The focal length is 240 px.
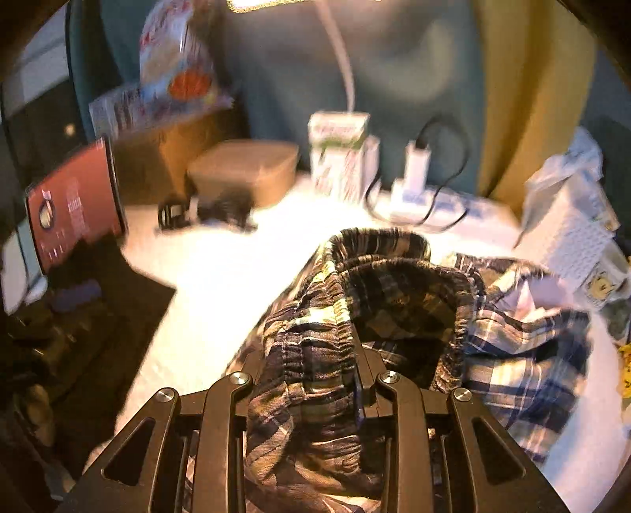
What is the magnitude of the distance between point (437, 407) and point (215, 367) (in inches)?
6.79

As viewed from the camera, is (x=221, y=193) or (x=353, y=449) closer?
(x=353, y=449)

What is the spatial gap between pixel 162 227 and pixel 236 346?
223 mm

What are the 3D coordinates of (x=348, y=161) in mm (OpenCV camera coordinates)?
(41, -127, 262)

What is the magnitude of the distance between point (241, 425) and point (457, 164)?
0.33m

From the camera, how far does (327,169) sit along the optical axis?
0.919ft

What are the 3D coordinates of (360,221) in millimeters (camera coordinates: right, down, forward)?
(58, -59, 287)

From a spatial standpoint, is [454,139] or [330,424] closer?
[330,424]

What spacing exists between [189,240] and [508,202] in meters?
0.44

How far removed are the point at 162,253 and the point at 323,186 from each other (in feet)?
0.75

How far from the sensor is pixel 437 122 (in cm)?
21.7

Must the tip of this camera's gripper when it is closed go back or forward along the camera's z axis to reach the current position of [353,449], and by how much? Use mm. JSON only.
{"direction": "back", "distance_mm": 63}

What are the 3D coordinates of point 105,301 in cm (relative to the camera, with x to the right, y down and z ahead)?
(-22.8, 3.4, 19.4)

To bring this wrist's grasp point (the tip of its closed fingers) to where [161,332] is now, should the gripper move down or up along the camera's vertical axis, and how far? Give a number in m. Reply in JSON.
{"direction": "down", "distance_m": 0.025}

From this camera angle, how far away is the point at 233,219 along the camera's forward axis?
29.4cm

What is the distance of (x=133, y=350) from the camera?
0.570 feet

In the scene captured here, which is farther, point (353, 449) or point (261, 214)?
point (261, 214)

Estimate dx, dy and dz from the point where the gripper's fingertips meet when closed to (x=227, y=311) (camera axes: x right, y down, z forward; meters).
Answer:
(-0.081, 0.002, 0.087)

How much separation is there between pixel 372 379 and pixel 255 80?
416mm

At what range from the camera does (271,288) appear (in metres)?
0.23

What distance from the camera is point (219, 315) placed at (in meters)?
0.21

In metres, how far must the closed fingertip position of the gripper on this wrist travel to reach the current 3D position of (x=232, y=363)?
0.09

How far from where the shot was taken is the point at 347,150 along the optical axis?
25.2 cm

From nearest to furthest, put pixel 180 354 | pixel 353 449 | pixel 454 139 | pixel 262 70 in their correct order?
pixel 353 449 → pixel 180 354 → pixel 454 139 → pixel 262 70

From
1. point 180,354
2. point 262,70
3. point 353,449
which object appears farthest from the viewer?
point 262,70

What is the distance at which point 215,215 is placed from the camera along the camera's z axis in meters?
0.29

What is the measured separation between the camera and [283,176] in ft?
0.97
